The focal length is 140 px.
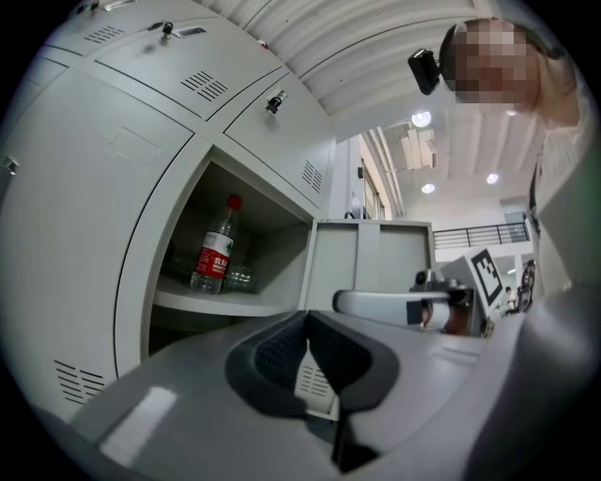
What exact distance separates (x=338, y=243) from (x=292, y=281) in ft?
0.531

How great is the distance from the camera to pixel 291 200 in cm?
27.0

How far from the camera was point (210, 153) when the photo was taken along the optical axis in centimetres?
16.7

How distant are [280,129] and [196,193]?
0.895 ft

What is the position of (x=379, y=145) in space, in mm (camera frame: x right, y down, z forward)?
(2108, -2585, 3131)

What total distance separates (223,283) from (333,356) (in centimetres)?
41.7

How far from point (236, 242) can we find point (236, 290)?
214mm

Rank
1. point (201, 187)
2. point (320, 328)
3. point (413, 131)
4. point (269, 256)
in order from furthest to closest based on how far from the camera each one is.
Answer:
point (413, 131) > point (269, 256) > point (201, 187) > point (320, 328)

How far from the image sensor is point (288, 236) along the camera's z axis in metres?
0.436

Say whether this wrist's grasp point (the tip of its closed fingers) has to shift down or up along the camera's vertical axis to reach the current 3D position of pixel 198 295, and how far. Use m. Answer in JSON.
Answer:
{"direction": "down", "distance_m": 0.041}

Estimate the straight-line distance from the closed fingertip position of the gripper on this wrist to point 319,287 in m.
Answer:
0.172

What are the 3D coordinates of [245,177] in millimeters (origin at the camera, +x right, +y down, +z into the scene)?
(-93, -105, 213)

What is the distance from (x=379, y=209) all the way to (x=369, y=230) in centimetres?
541.1

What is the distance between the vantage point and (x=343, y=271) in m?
0.267

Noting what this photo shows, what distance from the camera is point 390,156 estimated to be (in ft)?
10.967

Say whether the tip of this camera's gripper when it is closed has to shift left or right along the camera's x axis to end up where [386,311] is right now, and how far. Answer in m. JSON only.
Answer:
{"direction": "right", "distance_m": 0.060}

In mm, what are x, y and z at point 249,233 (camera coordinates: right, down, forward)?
(-223, -30, 579)

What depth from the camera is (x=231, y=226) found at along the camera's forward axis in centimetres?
30.0

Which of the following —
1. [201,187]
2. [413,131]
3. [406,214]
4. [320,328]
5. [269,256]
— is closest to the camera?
[320,328]

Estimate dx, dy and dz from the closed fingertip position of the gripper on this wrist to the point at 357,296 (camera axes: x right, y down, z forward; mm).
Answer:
(39, -6, 0)

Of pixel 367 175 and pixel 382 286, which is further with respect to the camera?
pixel 367 175

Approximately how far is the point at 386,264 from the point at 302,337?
0.728 feet

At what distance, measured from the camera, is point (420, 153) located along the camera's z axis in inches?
125.41

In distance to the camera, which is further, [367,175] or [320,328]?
[367,175]

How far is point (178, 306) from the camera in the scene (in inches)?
5.96

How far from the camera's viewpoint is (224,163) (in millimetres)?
187

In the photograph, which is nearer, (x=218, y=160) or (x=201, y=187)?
(x=218, y=160)
